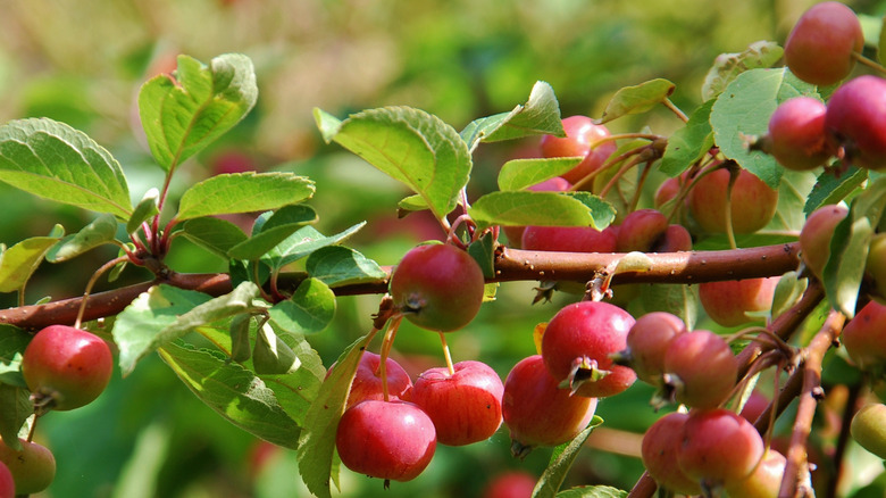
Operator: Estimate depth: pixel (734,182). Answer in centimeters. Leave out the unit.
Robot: 39.5
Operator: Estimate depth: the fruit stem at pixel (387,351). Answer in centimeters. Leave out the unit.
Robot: 36.0
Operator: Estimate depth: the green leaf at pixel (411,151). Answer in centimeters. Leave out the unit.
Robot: 32.2
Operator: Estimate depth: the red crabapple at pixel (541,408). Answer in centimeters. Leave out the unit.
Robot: 34.8
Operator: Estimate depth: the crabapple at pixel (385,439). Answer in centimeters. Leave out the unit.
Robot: 34.0
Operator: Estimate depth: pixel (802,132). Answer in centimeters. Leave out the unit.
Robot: 29.4
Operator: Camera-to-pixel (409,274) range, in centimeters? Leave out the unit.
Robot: 32.4
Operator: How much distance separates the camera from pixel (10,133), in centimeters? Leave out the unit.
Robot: 33.9
